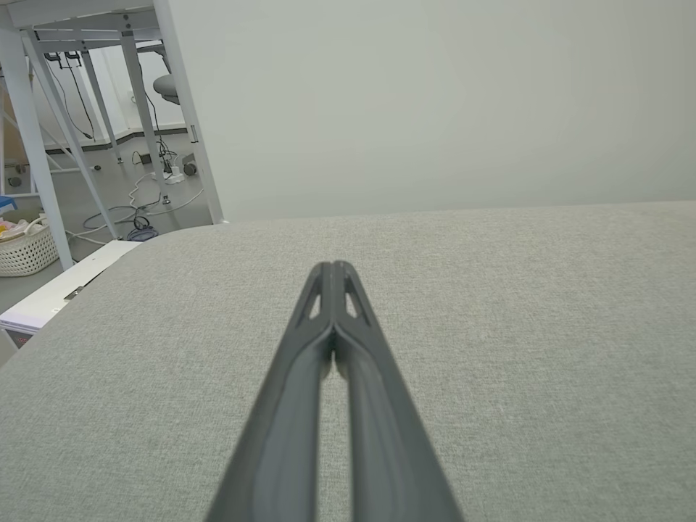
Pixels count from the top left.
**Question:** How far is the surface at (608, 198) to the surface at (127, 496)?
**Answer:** 33.7 inches

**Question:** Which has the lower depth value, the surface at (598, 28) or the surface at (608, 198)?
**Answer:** the surface at (598, 28)

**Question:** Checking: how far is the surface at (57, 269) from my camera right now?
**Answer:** 46.4 inches

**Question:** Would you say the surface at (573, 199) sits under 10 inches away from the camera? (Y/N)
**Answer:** N

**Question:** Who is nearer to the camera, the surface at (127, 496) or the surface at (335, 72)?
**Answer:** the surface at (127, 496)

